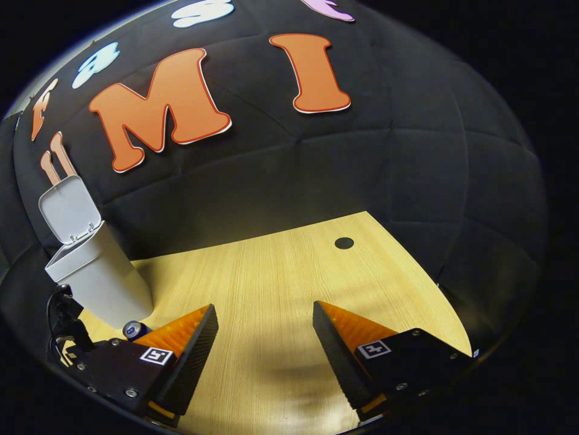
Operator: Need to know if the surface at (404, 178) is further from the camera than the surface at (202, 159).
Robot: yes
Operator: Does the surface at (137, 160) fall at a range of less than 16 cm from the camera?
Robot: no
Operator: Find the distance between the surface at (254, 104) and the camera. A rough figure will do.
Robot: about 37 cm
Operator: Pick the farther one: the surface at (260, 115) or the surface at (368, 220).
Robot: the surface at (368, 220)
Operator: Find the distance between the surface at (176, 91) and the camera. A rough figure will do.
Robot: about 29 cm
